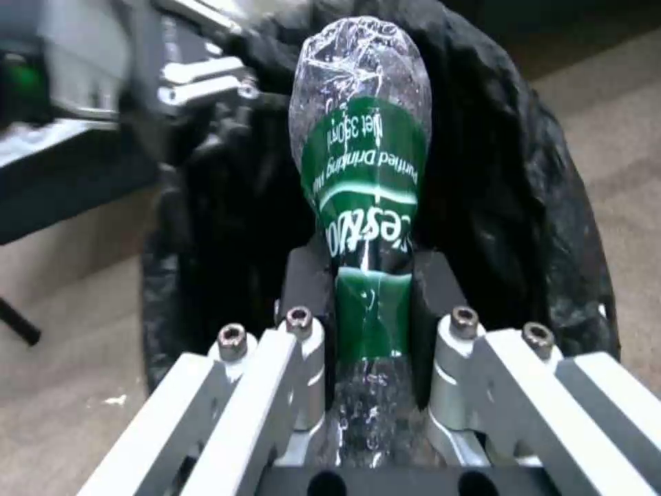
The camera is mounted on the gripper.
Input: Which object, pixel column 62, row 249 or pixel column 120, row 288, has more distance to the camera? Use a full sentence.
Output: Of pixel column 62, row 249 and pixel column 120, row 288, the one sitting further away is pixel column 62, row 249.
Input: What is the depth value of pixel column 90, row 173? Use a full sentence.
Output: The distance from the camera to pixel column 90, row 173 is 54.6 cm.
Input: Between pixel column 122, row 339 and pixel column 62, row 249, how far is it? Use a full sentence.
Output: Measured in 3D, the distance from pixel column 62, row 249 to pixel column 122, row 339 is 35.7 cm.
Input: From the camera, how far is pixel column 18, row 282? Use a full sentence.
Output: The distance from the camera to pixel column 18, row 282 is 80.5 cm.
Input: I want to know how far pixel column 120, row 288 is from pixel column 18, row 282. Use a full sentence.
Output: Going straight from pixel column 120, row 288 to pixel column 18, row 282 covers 31.0 cm.
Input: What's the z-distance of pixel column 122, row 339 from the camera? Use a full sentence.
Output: In this image, the depth of pixel column 122, row 339 is roughly 64.7 cm.
